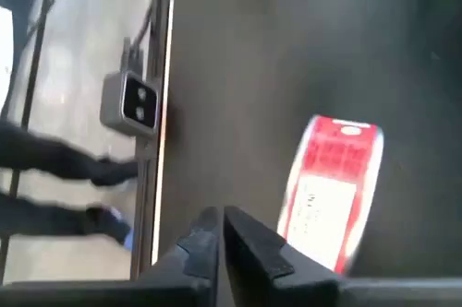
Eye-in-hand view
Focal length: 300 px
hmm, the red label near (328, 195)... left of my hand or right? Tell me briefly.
Right.
